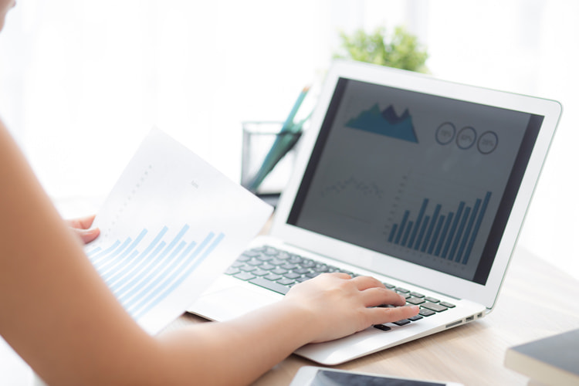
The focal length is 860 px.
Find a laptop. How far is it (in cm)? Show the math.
Pixel: (398, 201)
Opposite edges: (210, 318), (556, 102)
Span in pixels = sqrt((556 - 210)^2 + (318 - 102)^2) = 408 px
Actual span: about 46.3 cm
Distance = focal length * actual span / span in pixels = 860 * 46.3 / 408 = 97.6 cm
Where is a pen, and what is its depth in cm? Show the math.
Pixel: (281, 143)
Opposite edges: (253, 191), (309, 86)
Span in pixels = sqrt((309 - 253)^2 + (191 - 86)^2) = 119 px
Actual span: about 16.7 cm
Distance = focal length * actual span / span in pixels = 860 * 16.7 / 119 = 120.7 cm
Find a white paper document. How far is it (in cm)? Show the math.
Pixel: (170, 231)
Opposite edges: (128, 311), (205, 163)
Span in pixels = sqrt((205 - 128)^2 + (311 - 163)^2) = 167 px
Actual span: about 15.5 cm
Distance = focal length * actual span / span in pixels = 860 * 15.5 / 167 = 79.8 cm
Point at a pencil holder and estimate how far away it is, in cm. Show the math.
Pixel: (263, 155)
Opposite edges: (266, 200), (267, 121)
Span in pixels = sqrt((267 - 266)^2 + (200 - 121)^2) = 79 px
Actual span: about 11.4 cm
Distance = focal length * actual span / span in pixels = 860 * 11.4 / 79 = 124.1 cm
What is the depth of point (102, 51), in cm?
167.7
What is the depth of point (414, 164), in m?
0.993
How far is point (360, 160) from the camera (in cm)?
103.6
